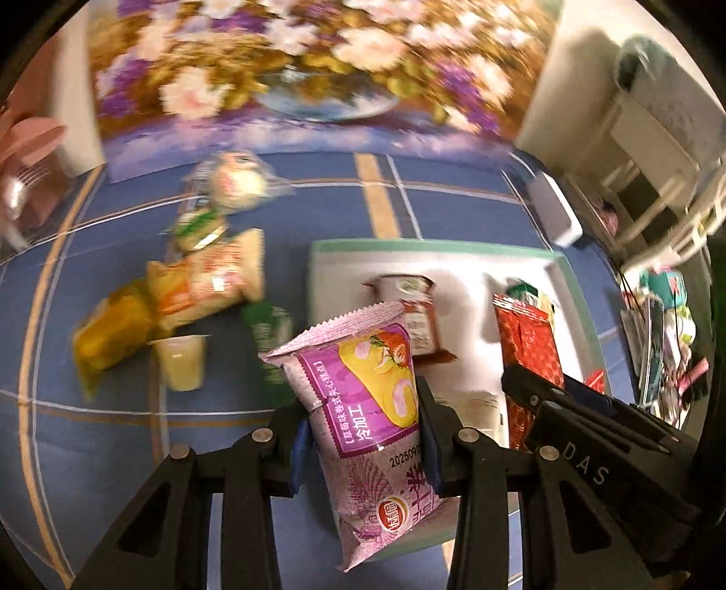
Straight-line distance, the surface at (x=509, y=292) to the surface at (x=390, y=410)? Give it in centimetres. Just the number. 21.2
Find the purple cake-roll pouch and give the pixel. (x=363, y=399)
